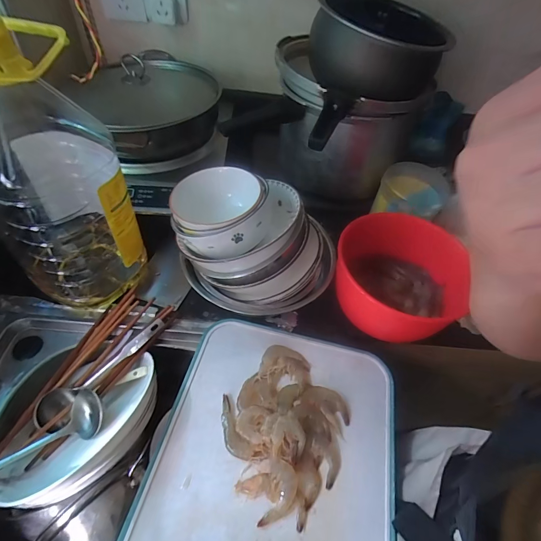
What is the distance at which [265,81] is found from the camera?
78.2 centimetres

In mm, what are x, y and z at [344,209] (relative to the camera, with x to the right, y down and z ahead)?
(155, -127, 699)

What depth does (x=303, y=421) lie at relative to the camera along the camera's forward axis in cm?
40.8

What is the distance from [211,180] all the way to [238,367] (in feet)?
0.859

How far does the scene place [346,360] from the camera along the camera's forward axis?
473 mm

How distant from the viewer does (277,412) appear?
1.335ft

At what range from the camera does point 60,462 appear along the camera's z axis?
388mm

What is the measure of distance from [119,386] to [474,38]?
3.152ft

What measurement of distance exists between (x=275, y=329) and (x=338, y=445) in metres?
0.174

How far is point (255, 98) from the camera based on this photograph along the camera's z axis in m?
0.758

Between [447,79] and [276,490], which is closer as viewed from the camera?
[276,490]

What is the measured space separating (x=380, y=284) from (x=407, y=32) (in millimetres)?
477

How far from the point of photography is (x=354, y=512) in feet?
1.191

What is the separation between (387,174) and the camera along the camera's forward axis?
0.633 m

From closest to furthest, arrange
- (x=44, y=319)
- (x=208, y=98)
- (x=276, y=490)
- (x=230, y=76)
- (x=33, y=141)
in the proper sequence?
(x=276, y=490), (x=33, y=141), (x=44, y=319), (x=208, y=98), (x=230, y=76)

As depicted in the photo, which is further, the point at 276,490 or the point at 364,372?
the point at 364,372

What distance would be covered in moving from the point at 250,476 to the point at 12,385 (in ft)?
1.079

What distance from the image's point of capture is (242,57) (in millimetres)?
732

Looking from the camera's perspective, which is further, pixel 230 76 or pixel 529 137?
pixel 230 76

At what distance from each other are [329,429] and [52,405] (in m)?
0.346

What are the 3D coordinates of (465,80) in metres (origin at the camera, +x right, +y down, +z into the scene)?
(0.478, -0.466, 0.819)

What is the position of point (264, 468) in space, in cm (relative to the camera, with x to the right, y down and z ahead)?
(-0.7, 22.3, 37.4)

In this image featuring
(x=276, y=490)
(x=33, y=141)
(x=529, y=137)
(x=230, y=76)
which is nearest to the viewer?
(x=529, y=137)
